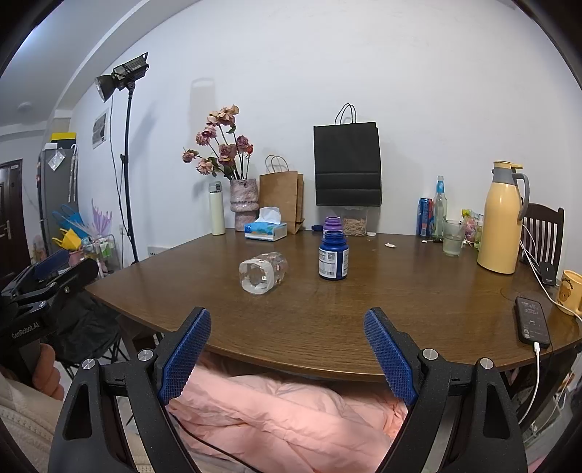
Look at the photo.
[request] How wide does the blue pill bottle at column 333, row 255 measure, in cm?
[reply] 6.1cm
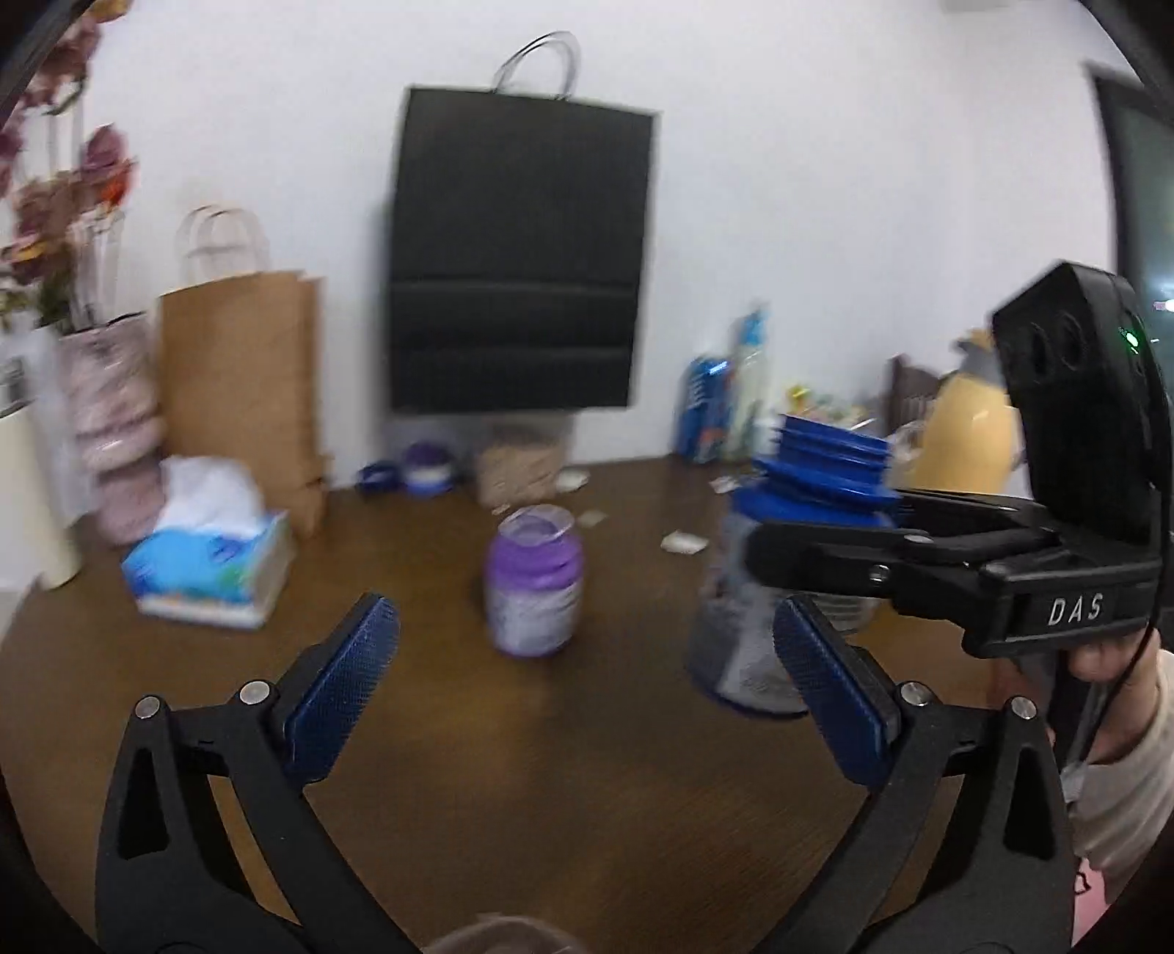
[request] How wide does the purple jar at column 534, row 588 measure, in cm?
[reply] 6.7cm
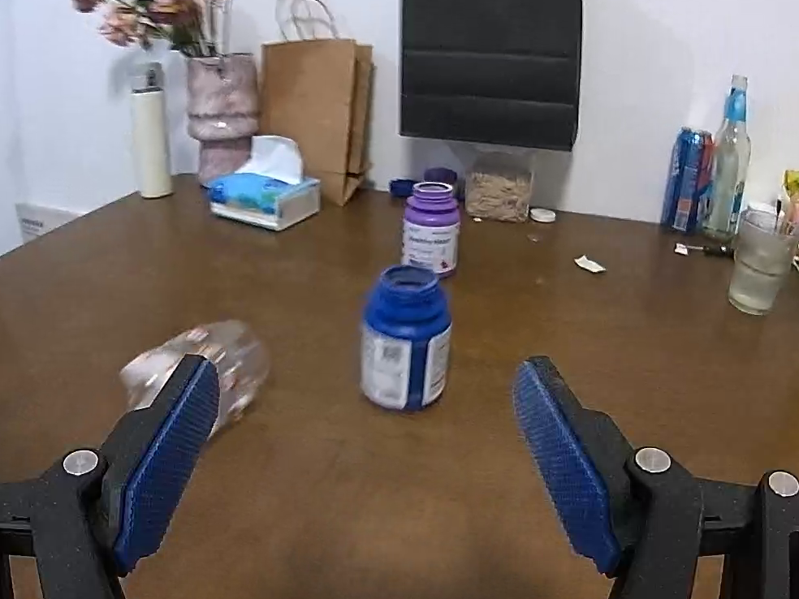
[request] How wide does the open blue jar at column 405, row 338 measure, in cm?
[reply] 6.1cm
